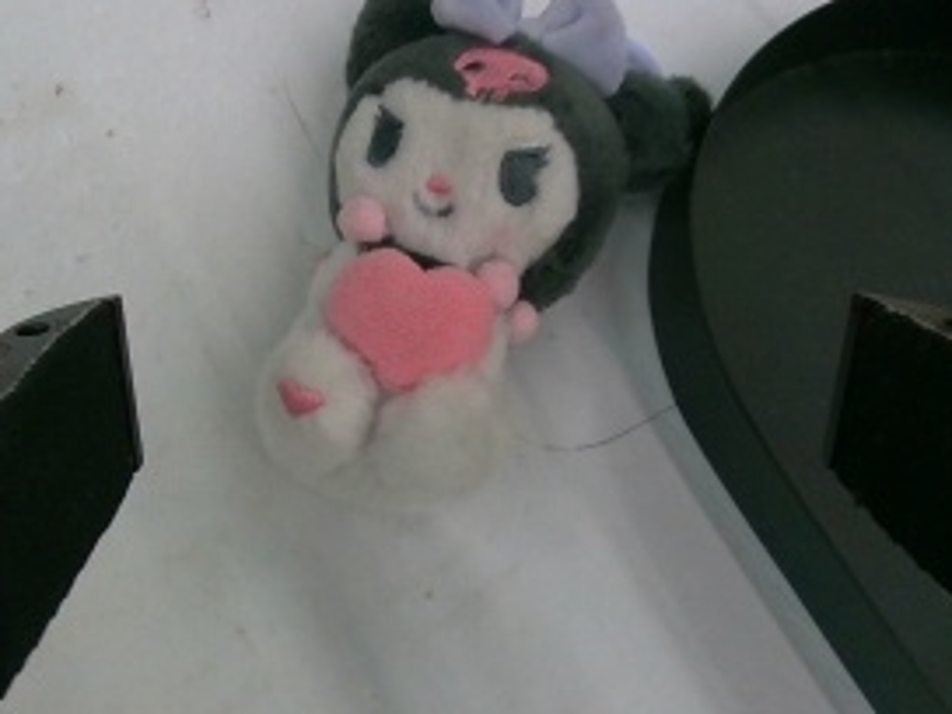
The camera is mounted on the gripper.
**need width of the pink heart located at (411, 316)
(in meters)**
0.023 meters

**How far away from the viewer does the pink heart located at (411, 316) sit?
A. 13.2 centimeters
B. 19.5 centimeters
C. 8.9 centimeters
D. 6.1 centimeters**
A. 13.2 centimeters

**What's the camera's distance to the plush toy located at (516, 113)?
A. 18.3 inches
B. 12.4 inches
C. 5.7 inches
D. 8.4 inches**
C. 5.7 inches

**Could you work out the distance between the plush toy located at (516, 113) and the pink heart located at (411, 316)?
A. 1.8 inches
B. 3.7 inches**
A. 1.8 inches

